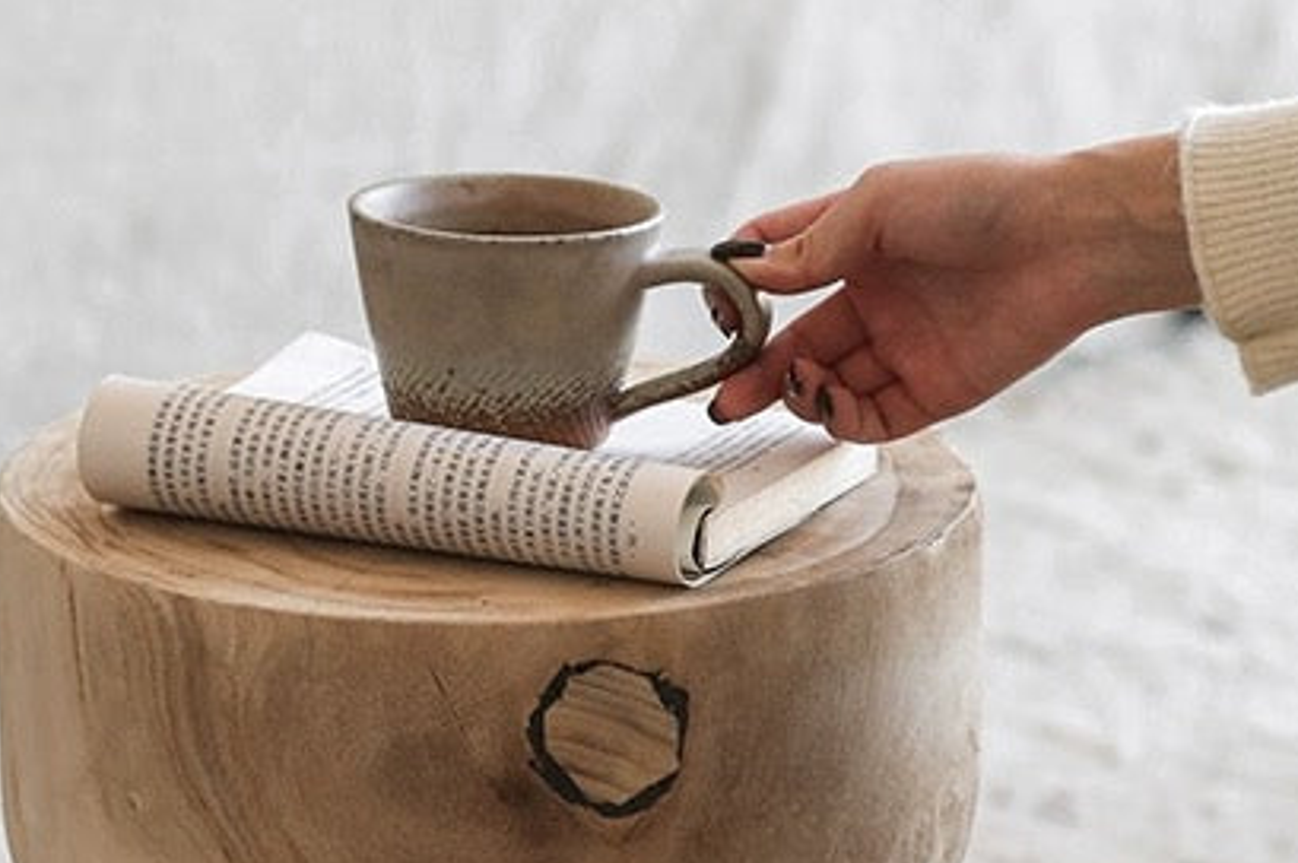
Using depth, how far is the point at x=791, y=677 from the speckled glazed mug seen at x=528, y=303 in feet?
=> From the point at x=791, y=677 to the speckled glazed mug seen at x=528, y=303 it is 0.5 ft.
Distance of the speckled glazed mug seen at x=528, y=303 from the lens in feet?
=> The z-distance from the camera to the speckled glazed mug seen at x=528, y=303 is 5.9 ft.
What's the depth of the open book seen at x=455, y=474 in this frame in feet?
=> The open book seen at x=455, y=474 has a depth from the camera of 5.7 ft.
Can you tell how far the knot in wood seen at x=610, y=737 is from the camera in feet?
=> The camera depth at the knot in wood seen at x=610, y=737 is 5.5 ft.
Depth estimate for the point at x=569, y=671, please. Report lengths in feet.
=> The depth of the point at x=569, y=671 is 5.5 ft.
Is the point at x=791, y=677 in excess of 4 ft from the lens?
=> Yes.
